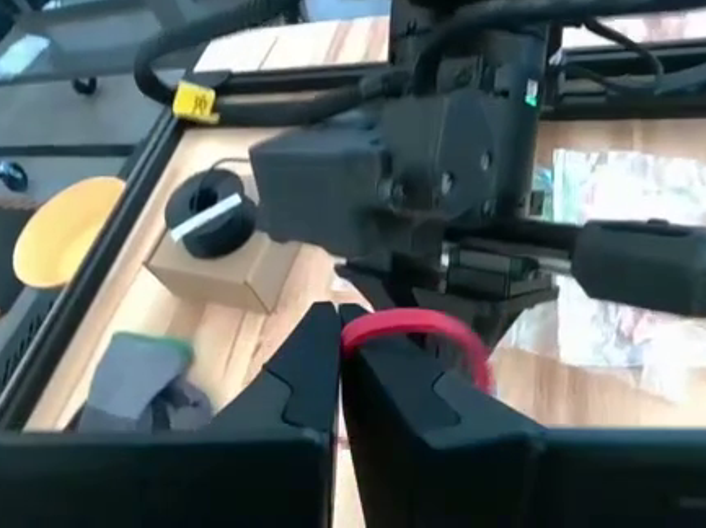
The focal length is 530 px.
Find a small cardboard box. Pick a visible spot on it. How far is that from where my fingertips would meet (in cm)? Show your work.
Where the fingertips would meet: pixel (341, 331), depth ≈ 11.0 cm
Small cardboard box: pixel (235, 281), depth ≈ 40.3 cm
Forward = object depth - fingertip depth = 40.3 - 11.0 = 29.3 cm
Right of the fingertips ≈ -5.3 cm
Down from the fingertips ≈ 1.3 cm
Total distance = √(forward² + right² + down²) = √(29.3² + (-5.3)² + 1.3²) = 29.8 cm
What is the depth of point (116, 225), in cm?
53.8
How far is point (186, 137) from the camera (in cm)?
61.2
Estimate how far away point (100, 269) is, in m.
0.516
